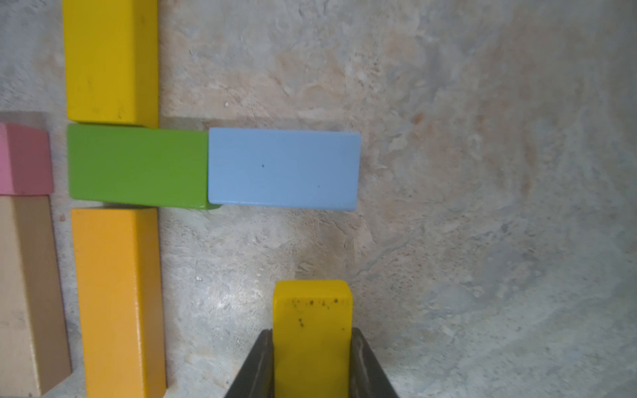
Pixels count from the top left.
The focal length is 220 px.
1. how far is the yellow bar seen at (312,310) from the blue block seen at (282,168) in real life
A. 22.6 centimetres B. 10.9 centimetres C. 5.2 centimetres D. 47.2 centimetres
C. 5.2 centimetres
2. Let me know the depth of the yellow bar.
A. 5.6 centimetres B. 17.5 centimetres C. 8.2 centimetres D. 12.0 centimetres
C. 8.2 centimetres
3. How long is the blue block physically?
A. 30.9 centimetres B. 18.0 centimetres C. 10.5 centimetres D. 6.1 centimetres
D. 6.1 centimetres
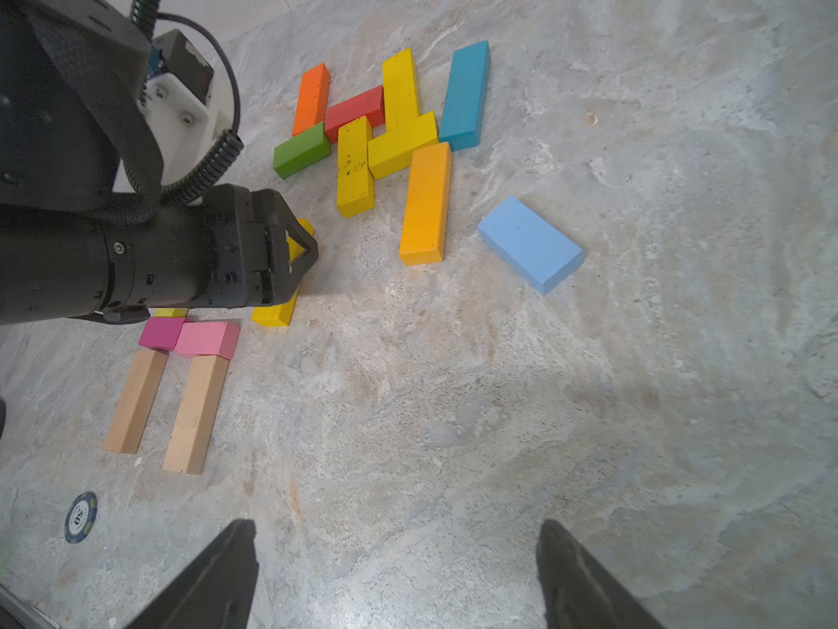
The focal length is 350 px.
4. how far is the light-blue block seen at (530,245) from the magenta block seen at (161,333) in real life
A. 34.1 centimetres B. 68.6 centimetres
A. 34.1 centimetres
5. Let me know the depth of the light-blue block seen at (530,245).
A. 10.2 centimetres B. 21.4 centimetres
B. 21.4 centimetres
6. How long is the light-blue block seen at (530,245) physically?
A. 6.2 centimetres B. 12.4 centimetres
A. 6.2 centimetres
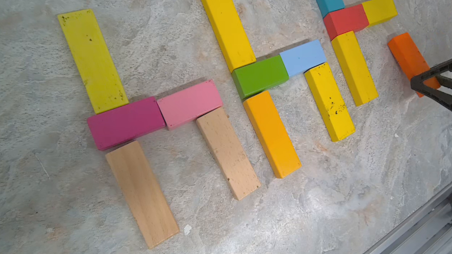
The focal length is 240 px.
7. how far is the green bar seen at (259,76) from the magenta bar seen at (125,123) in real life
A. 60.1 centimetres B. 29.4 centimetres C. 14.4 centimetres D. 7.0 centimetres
C. 14.4 centimetres
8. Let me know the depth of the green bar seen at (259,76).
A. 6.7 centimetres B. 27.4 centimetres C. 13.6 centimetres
B. 27.4 centimetres
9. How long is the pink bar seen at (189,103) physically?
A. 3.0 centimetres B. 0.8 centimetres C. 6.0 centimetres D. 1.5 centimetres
C. 6.0 centimetres
